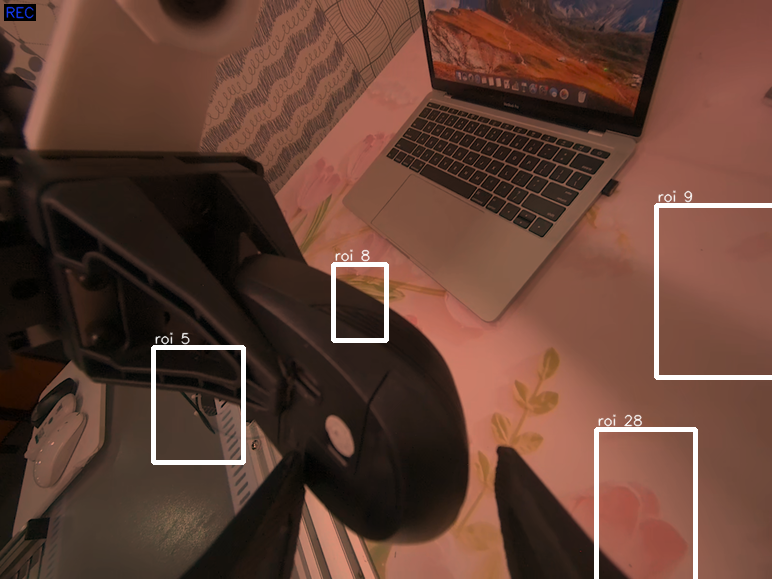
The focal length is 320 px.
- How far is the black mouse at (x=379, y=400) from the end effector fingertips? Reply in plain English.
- It's 3.5 cm.
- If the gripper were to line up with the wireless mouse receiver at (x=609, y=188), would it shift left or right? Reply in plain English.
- Going by the photo, right.
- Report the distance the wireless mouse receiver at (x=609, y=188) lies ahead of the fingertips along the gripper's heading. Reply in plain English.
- Close to 24.2 cm.
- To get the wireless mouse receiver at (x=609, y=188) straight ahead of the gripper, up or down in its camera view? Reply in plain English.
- Camera frame says up.
